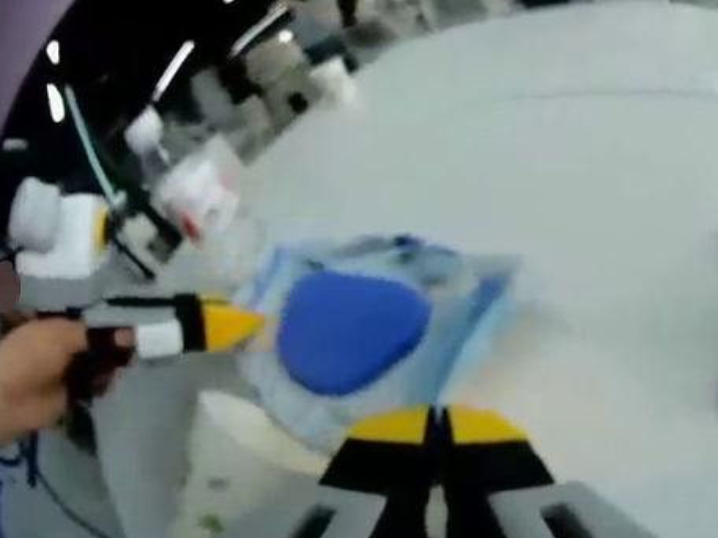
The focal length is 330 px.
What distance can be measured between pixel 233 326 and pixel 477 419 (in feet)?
0.577

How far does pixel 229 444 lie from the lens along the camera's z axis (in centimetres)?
10.1

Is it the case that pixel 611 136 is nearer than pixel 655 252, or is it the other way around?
pixel 655 252

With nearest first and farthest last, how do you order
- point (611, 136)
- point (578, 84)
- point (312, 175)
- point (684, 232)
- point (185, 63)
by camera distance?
point (684, 232)
point (611, 136)
point (578, 84)
point (312, 175)
point (185, 63)

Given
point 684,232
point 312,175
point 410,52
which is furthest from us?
point 410,52

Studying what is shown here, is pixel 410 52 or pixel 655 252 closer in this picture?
pixel 655 252

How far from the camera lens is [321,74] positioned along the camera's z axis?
22.44 inches

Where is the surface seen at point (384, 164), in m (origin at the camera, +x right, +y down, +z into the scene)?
(0.023, -0.101, 0.313)

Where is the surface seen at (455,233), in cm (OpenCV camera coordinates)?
(6.0, -2.2, 20.0)

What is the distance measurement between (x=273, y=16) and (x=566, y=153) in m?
5.274

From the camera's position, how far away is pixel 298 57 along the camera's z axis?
3735 mm

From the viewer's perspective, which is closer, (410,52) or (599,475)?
(599,475)

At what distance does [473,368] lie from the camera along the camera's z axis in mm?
136

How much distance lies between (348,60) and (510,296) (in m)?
3.560

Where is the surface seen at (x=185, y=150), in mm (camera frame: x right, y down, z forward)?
(-150, -94, 240)

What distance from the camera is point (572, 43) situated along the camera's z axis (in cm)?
32.3

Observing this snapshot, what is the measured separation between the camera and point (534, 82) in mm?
286

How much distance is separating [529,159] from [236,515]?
0.871 feet

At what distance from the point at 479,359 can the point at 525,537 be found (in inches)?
3.88

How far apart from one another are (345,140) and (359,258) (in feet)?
0.865

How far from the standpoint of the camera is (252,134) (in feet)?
8.079

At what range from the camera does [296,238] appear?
0.308 m

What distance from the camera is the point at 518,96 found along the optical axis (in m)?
0.278
